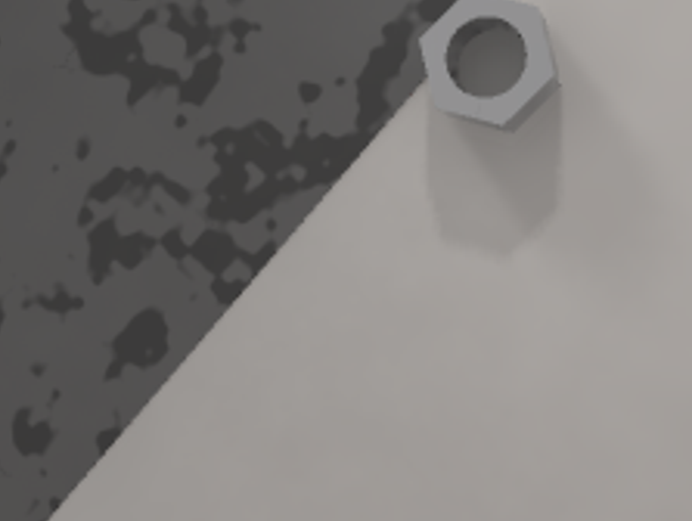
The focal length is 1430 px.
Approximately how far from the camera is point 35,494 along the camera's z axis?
0.814ft

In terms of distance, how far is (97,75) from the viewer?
0.815ft

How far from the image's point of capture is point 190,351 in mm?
242

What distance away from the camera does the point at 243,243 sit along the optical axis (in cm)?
24.0

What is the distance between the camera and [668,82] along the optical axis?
0.223 m

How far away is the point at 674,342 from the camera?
221mm

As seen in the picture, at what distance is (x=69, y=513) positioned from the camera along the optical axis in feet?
0.810

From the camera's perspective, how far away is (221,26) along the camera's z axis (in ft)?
0.796

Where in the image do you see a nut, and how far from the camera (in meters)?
(467, 26), 0.223 meters
